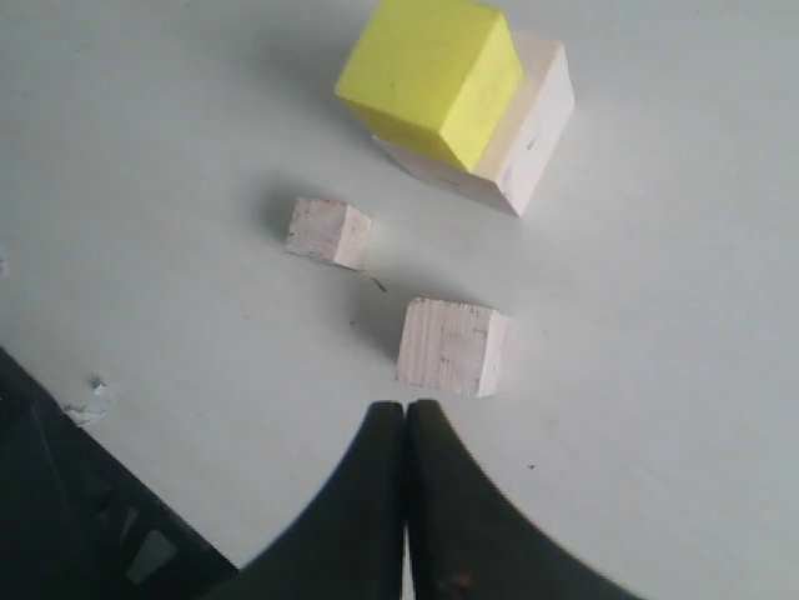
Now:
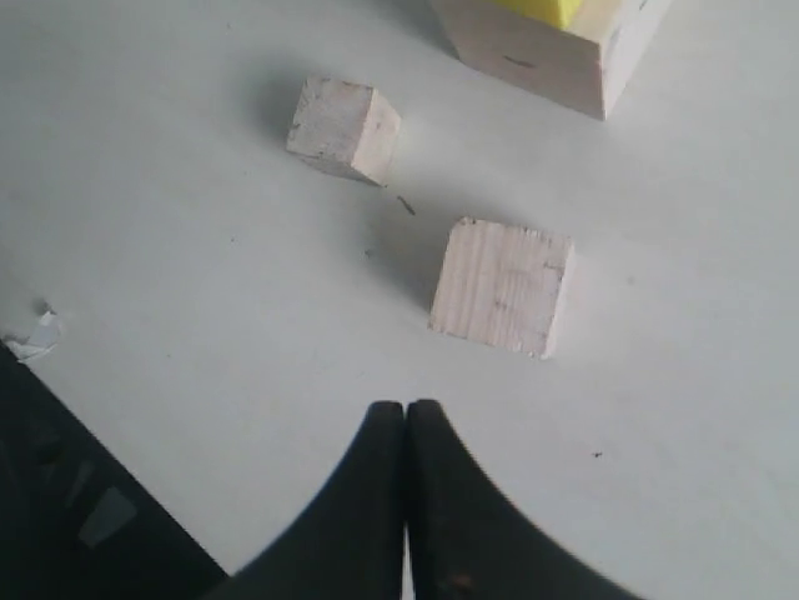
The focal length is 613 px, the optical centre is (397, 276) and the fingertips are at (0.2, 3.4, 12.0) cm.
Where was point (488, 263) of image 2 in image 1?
[435, 330]
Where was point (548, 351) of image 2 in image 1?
[482, 392]
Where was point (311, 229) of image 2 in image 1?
[307, 307]
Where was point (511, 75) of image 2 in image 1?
[449, 189]
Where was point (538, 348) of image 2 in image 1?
[474, 389]
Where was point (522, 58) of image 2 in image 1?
[452, 180]
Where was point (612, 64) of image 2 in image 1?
[512, 188]
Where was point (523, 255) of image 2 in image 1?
[459, 323]
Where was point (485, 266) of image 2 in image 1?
[432, 332]
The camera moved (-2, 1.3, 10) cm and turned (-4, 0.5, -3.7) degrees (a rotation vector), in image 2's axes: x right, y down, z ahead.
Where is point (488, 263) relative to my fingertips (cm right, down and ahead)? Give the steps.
Same point in image 1: (435, 330)
Lens distortion: small
Without the rotation = (435, 330) rotated by (4, -0.5, 3.7) degrees = (427, 289)
Parallax in x = 427 - 488 = -61 px
Pixels from centre = 427 - 397 = 30 px
Depth = (focal length × move right - pixels from centre × move ahead) / parallax = (613 × (-2) - 30 × 10) / (-61) = (-1226 - 300) / (-61) = -1526 / (-61) = 25.0 cm
Right of the camera = (x - centre x) × depth / focal length = (488 - 397) × 25.0 / 613 = 3.7 cm
Down from the camera = (y - centre y) × depth / focal length = (263 - 276) × 25.0 / 613 = -0.5 cm
From the fingertips = (right, down, depth) - fingertips = (3.7, -0.5, 25.0) - (0.2, 3.4, 12.0) = (3.5, -3.9, 13.0) cm
Would the fingertips close on that exact spot? no
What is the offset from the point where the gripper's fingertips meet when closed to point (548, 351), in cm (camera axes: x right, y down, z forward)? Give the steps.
Same point in image 1: (482, 392)
Lens distortion: small
Without the rotation = (482, 392) rotated by (4, -0.5, 3.7) degrees = (469, 353)
Parallax in x = 469 - 548 = -79 px
Pixels from centre = 469 - 397 = 72 px
Depth = (focal length × move right - pixels from centre × move ahead) / parallax = (613 × (-2) - 72 × 10) / (-79) = (-1226 - 720) / (-79) = -1946 / (-79) = 24.6 cm
Right of the camera = (x - centre x) × depth / focal length = (548 - 397) × 24.6 / 613 = 6.1 cm
Down from the camera = (y - centre y) × depth / focal length = (351 - 276) × 24.6 / 613 = 3.0 cm
From the fingertips = (right, down, depth) - fingertips = (6.1, 3.0, 24.6) - (0.2, 3.4, 12.0) = (5.9, -0.4, 12.6) cm
Would the fingertips close on that exact spot? no
